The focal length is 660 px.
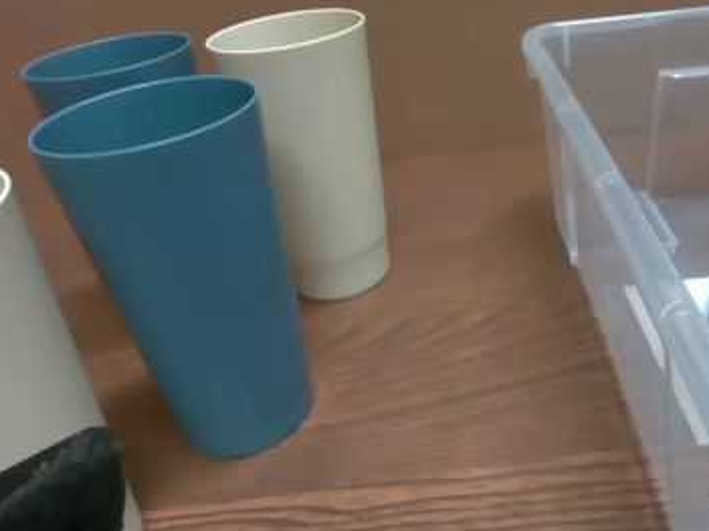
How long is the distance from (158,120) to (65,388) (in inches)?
5.17

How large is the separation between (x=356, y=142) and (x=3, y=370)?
0.714ft

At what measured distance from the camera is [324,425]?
1.127 ft

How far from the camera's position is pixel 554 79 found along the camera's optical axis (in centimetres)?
32.8

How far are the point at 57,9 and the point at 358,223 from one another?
353mm

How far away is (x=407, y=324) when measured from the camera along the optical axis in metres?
0.401

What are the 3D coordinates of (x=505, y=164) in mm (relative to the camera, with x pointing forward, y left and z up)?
(565, -134, 89)

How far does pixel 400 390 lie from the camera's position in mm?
353

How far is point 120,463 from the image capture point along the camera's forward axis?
0.341ft

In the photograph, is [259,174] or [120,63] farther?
[120,63]

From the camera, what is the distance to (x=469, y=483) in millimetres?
294

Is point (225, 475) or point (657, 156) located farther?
point (657, 156)

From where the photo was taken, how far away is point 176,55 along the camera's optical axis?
370 mm

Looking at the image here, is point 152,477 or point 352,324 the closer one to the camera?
point 152,477

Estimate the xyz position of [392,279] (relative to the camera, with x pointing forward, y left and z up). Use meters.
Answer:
(0.445, -0.027, -0.009)

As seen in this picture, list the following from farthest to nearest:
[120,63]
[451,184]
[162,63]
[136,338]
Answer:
[451,184] → [120,63] → [162,63] → [136,338]

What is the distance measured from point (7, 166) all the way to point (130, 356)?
334 mm

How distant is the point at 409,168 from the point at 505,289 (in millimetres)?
215

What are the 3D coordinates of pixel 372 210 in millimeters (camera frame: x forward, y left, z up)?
(412, -13, 34)

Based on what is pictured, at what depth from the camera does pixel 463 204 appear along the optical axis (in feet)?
1.686

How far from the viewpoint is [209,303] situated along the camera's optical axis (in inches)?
11.15

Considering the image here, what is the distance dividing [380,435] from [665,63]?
29.3 cm

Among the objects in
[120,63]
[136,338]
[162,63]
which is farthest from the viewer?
[120,63]
